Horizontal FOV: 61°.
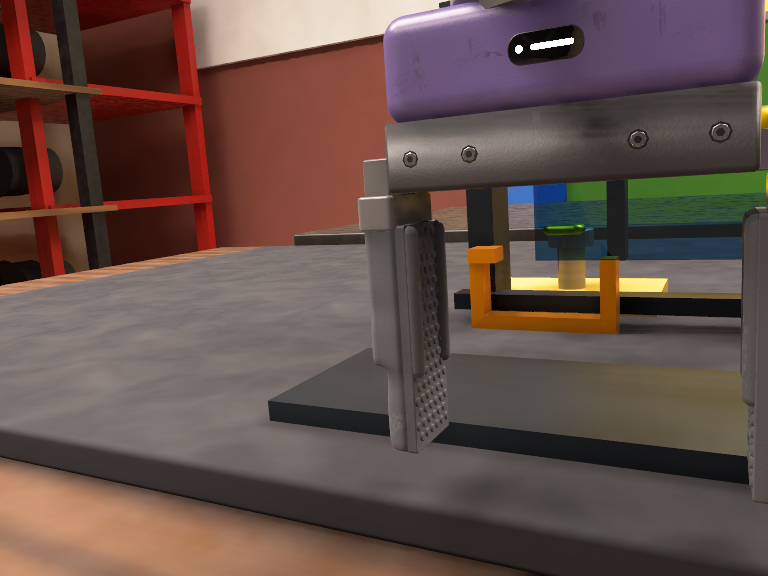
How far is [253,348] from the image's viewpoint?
458mm

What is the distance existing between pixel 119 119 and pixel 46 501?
216.67 inches

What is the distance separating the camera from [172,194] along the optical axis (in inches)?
200.48

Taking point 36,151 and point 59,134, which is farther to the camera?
point 59,134

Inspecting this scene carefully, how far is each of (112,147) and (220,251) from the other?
4.39 metres

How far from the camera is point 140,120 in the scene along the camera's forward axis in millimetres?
5112

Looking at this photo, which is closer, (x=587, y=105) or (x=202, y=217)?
(x=587, y=105)

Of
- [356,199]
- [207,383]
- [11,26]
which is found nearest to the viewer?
[207,383]

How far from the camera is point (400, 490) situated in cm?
23.2

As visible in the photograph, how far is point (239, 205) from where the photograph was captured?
15.778 ft

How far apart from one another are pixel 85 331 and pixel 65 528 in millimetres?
334

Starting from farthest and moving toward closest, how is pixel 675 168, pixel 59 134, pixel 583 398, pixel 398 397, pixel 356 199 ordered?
pixel 59 134 > pixel 356 199 > pixel 583 398 > pixel 398 397 > pixel 675 168

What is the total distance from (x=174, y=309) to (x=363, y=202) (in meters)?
0.48

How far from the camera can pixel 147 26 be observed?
491.7cm

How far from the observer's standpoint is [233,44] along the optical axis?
177.32 inches

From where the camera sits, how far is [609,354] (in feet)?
1.26

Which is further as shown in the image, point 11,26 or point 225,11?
point 225,11

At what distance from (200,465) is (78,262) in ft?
19.27

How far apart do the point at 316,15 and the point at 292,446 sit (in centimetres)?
431.6

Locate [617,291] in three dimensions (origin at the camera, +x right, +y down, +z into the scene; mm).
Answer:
(154, 2, 430)

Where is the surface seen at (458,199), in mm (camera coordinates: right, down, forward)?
(461, -547, 4022)

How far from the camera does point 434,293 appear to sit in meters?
0.22

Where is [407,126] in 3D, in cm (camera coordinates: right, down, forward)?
(0.7, -4.6, 18.5)
